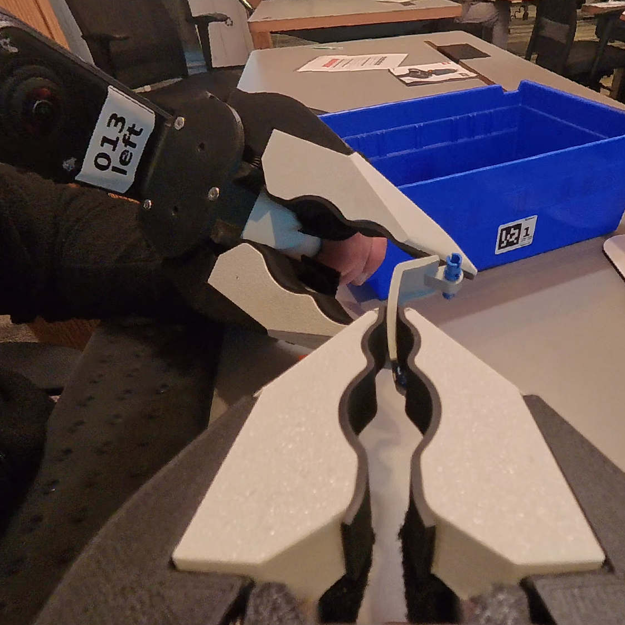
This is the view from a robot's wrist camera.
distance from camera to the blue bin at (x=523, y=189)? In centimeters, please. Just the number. 35.6
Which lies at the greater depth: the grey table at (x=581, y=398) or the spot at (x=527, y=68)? spot at (x=527, y=68)
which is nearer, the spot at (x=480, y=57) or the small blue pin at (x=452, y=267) small blue pin at (x=452, y=267)
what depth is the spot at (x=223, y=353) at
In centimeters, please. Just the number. 37.3
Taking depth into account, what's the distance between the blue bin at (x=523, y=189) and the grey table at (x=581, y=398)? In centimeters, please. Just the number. 18.0
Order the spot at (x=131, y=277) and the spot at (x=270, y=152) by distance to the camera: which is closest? spot at (x=270, y=152)
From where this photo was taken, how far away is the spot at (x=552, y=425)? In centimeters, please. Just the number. 7.8
